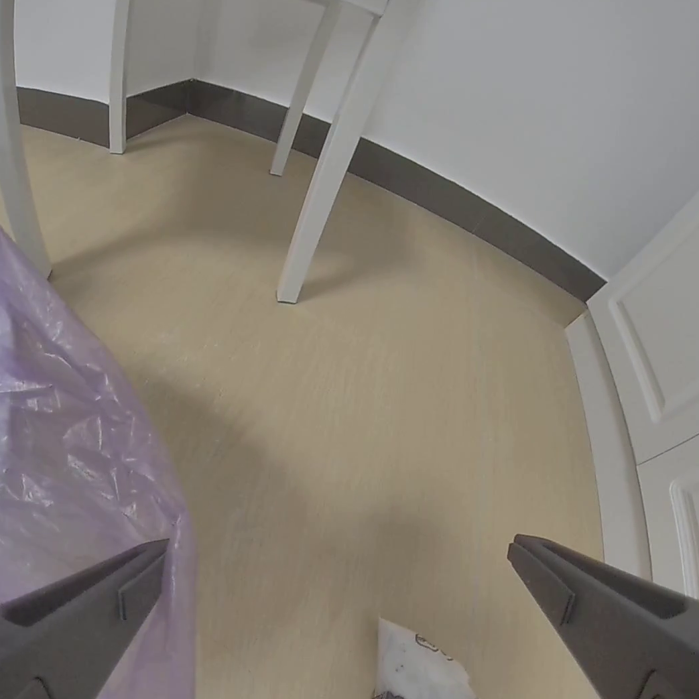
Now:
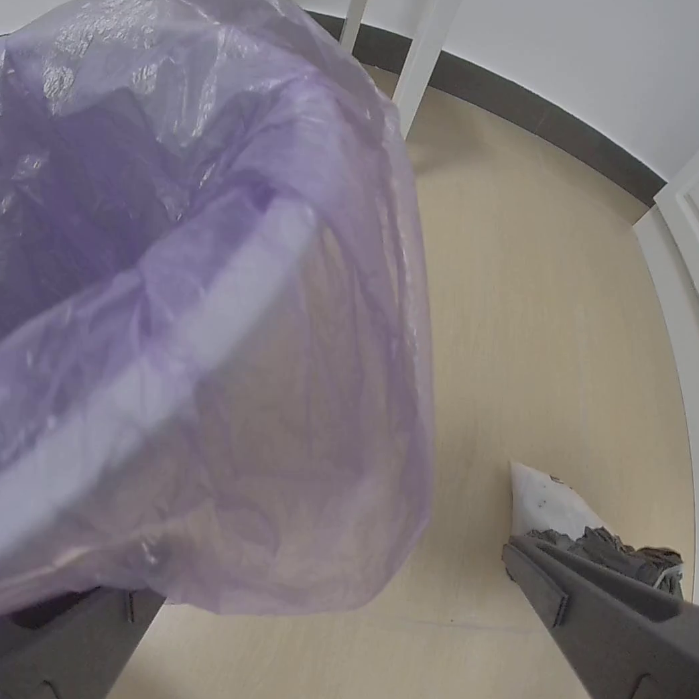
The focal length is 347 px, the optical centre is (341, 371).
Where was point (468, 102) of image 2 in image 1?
[406, 200]
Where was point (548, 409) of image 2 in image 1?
[434, 552]
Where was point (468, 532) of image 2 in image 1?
[327, 683]
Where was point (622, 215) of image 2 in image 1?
[555, 317]
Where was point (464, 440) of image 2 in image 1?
[331, 592]
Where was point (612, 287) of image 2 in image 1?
[531, 402]
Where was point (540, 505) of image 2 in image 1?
[397, 669]
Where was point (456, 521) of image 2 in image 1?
[315, 673]
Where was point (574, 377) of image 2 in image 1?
[470, 513]
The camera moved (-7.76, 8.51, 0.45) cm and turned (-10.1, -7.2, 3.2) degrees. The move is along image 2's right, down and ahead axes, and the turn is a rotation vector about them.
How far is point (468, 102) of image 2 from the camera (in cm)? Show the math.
Same point in image 1: (406, 200)
Lens distortion: too large to triangulate
Depth by eye ~ 68.1 cm
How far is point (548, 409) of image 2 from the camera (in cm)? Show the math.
Same point in image 1: (434, 552)
Lens distortion: too large to triangulate
Depth by eye ~ 35.5 cm
